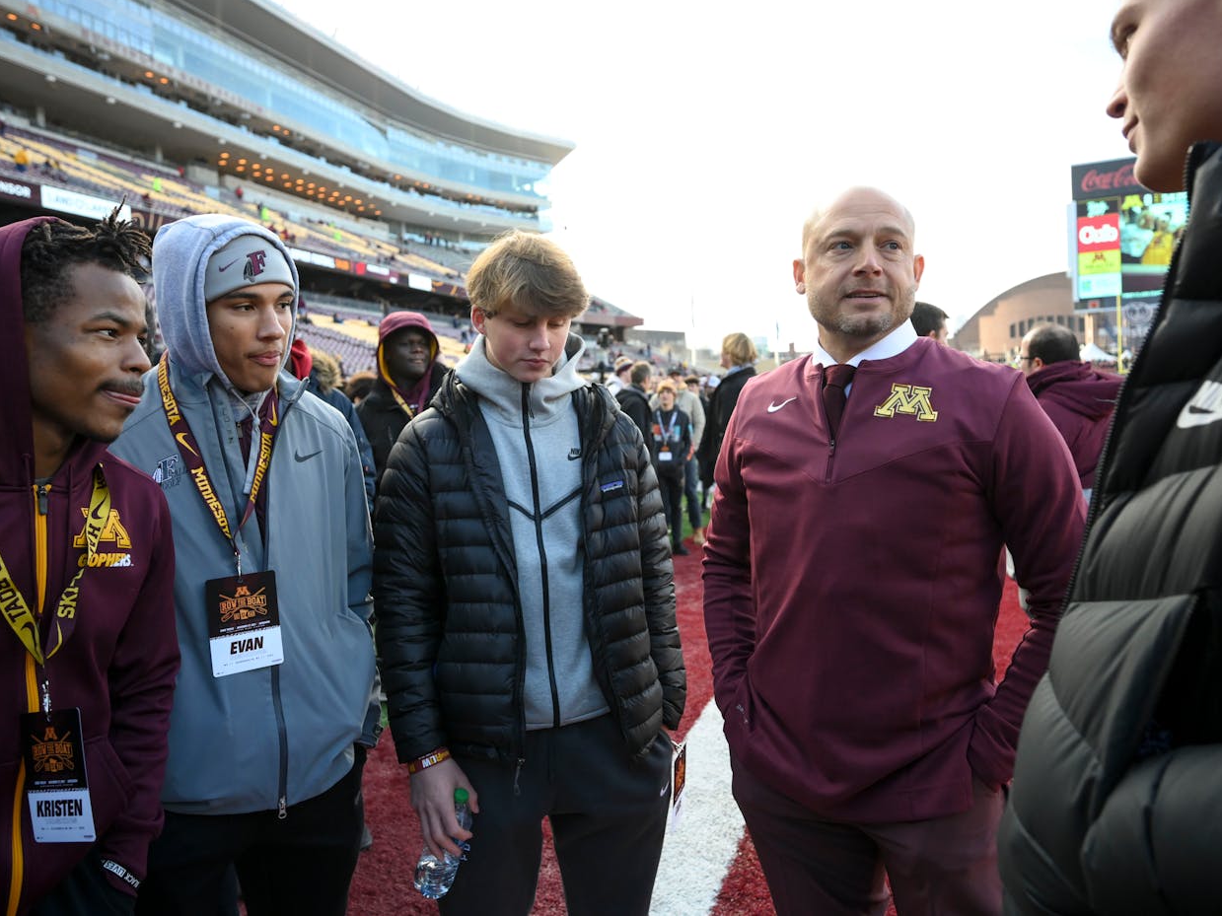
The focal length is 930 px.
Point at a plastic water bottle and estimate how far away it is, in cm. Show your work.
Location: (449, 867)
Opposite edges: (425, 898), (467, 790)
Size in pixels = √((467 − 425)² + (898 − 790)²) = 116 px
Physical size ≈ 16.5 cm
Distance = focal length × physical size / size in pixels = 930 × 16.5 / 116 = 132.3 cm
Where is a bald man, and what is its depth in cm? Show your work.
Location: (878, 588)
Opposite edges: (872, 908), (883, 194)
Size in pixels = √((883 − 872)² + (908 − 194)²) = 714 px
Physical size ≈ 97.3 cm
Distance = focal length × physical size / size in pixels = 930 × 97.3 / 714 = 126.7 cm
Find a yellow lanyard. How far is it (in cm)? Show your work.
Location: (199, 466)
Opposite edges: (163, 357), (239, 568)
Size in pixels = √((239 − 163)² + (568 − 357)²) = 224 px
Physical size ≈ 31.9 cm
Distance = focal length × physical size / size in pixels = 930 × 31.9 / 224 = 132.4 cm
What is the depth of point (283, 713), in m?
1.299
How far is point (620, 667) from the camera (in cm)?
140.2
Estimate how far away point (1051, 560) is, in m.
1.241
